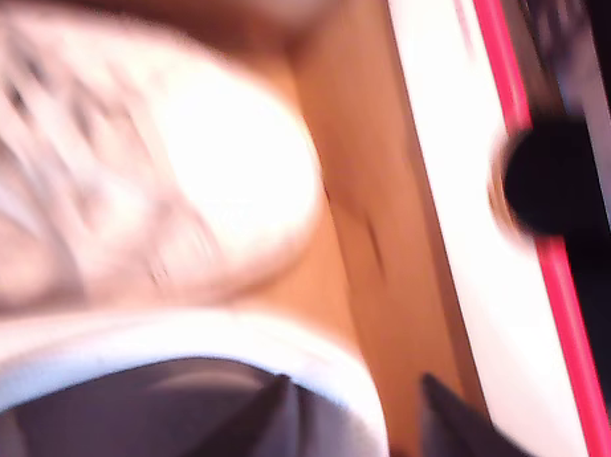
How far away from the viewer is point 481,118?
18.0cm

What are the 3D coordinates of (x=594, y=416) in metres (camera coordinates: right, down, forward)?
(0.078, 0.051, 0.156)

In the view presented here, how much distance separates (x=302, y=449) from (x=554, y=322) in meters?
0.078

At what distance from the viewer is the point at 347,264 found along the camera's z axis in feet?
0.802

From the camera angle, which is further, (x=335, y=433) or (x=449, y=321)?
(x=449, y=321)

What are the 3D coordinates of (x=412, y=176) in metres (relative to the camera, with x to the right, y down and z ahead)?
(0.037, -0.018, 0.208)

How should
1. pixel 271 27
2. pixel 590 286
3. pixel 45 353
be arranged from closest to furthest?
pixel 45 353, pixel 590 286, pixel 271 27

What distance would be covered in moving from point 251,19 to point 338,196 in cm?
7.6

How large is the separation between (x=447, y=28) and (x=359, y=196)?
0.071 meters

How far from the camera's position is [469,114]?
0.184 m

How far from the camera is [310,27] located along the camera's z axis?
245 mm

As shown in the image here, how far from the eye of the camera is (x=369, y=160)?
0.227 m

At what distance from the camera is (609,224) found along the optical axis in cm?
19.9

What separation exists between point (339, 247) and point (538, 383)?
0.335 feet

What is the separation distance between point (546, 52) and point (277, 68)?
0.107 metres

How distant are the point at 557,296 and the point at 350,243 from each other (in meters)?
0.094

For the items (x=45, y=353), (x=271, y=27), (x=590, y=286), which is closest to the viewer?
(x=45, y=353)

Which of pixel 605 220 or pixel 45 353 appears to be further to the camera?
pixel 605 220

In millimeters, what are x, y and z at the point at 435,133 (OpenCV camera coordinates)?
(42, -31, 196)

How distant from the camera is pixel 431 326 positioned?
207mm

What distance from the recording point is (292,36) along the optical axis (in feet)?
0.826

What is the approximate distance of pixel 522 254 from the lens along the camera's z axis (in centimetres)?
17.1

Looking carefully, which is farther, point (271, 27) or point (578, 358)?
point (271, 27)
